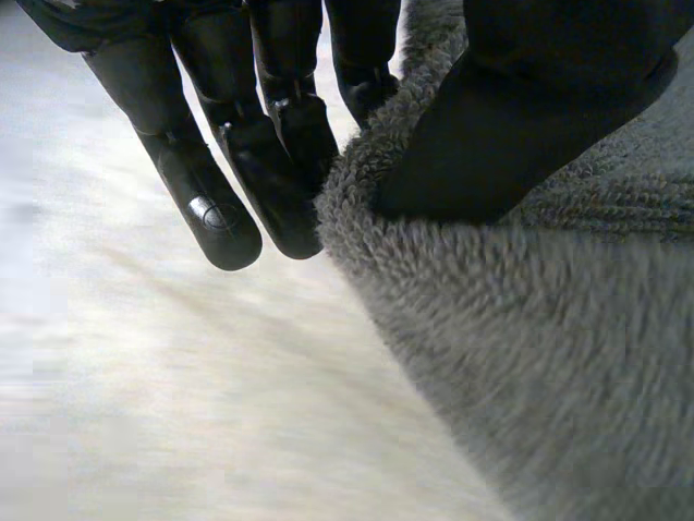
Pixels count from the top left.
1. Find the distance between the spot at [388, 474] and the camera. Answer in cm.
44.4
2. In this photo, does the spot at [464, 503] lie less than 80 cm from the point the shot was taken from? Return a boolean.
true
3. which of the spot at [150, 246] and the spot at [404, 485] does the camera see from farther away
spot at [150, 246]
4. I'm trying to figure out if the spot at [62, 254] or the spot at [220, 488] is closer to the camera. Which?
spot at [220, 488]
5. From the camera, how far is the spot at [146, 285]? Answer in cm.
59.4
